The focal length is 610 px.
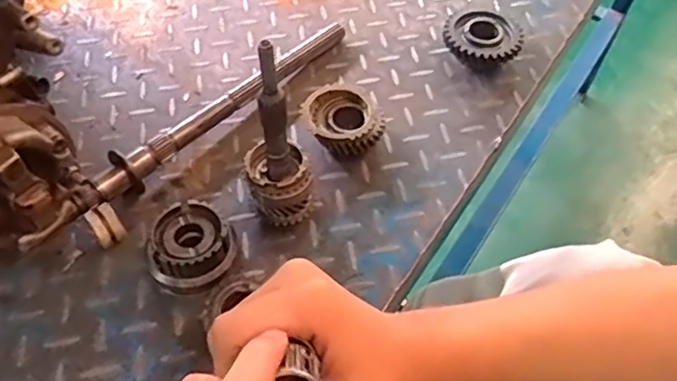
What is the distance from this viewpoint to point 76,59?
62.0 centimetres

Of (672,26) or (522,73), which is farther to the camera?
(672,26)

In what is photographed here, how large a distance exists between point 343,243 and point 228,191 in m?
0.112

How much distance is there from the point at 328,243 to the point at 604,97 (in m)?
1.244

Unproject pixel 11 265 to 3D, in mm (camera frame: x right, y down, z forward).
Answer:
(-258, 59, 479)

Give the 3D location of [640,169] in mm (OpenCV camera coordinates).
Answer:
(703, -48, 1416)

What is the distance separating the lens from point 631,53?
1.563 metres

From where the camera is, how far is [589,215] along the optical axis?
54.32 inches

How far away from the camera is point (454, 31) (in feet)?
2.013

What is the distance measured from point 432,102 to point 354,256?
191mm

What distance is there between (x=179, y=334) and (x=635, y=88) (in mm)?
1429

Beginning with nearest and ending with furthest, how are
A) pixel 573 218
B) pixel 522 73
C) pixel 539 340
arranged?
pixel 539 340, pixel 522 73, pixel 573 218

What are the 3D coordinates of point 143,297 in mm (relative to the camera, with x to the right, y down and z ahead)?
(-149, 82, 466)

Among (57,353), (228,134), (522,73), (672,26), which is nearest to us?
(57,353)

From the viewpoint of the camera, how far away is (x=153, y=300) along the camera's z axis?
465 mm

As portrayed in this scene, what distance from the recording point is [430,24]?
0.670 metres

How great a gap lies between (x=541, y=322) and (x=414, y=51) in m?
0.380

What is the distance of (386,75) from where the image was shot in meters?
0.625

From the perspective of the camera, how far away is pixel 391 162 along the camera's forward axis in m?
0.555

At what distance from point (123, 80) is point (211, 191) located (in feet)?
0.557

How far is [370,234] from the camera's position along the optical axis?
0.504 m

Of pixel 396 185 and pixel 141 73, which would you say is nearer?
pixel 396 185
